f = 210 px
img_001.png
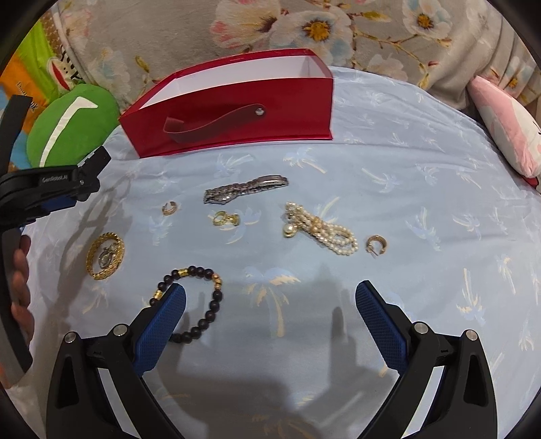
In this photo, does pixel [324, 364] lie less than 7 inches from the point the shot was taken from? yes
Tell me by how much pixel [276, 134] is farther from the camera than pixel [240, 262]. 4 inches
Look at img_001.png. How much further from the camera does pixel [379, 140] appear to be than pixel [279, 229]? 4 inches
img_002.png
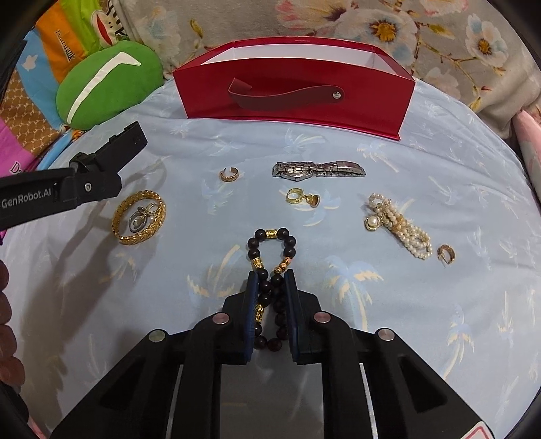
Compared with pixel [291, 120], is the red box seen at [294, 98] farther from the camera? no
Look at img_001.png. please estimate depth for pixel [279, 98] 9 inches
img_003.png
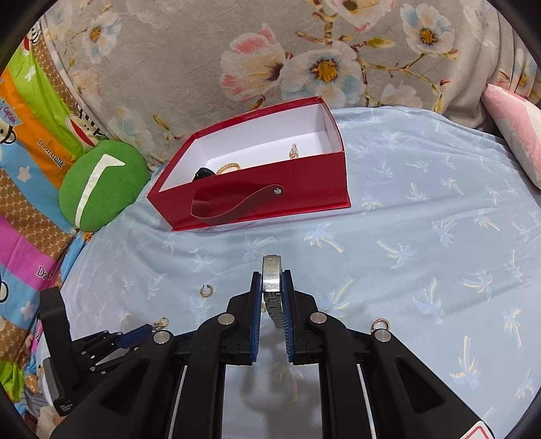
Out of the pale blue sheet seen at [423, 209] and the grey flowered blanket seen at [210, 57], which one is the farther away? the grey flowered blanket
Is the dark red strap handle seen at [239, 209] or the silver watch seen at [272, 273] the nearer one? the silver watch
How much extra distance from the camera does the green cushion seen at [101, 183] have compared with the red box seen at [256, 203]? 8 inches
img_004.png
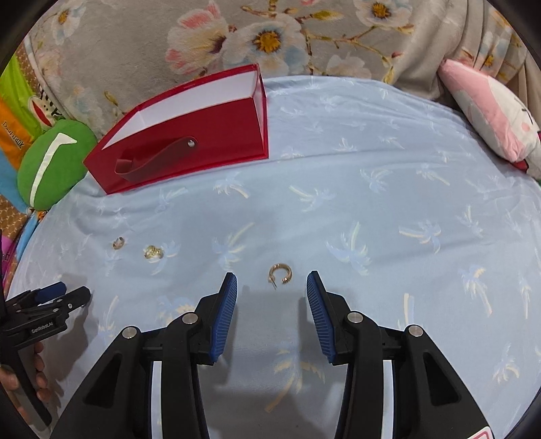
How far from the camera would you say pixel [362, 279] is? 6 inches
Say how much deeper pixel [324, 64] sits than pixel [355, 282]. 11 inches
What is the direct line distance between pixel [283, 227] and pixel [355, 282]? 3 inches
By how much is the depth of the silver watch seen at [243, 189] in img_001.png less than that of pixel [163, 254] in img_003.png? 5 inches
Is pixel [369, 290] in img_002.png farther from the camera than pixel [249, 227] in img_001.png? no
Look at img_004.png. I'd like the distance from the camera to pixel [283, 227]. 8 inches
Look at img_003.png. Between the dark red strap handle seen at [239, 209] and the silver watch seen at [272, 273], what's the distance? 7 inches
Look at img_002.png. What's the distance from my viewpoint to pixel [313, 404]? 3 inches
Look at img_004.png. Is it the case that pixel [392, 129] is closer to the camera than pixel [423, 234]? no
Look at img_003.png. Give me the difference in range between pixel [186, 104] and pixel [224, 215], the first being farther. 7 inches
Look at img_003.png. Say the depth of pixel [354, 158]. 15 inches
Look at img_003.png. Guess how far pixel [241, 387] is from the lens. 6 inches
